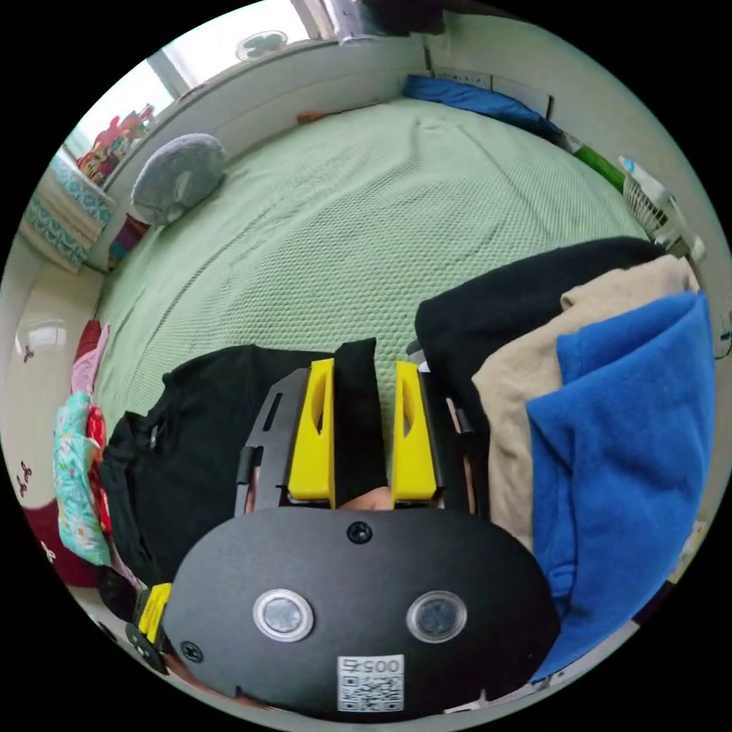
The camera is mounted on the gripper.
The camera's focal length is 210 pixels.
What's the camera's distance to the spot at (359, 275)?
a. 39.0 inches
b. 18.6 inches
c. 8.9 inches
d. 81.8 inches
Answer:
c
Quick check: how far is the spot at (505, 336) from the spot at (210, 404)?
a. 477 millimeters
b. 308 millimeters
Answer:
b
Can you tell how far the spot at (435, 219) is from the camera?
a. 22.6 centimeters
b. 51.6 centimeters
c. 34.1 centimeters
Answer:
a
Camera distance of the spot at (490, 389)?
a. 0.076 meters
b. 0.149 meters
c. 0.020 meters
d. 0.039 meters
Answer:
a
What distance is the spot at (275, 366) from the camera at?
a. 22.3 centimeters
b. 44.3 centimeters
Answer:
a
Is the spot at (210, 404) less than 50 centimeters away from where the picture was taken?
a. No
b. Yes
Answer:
b
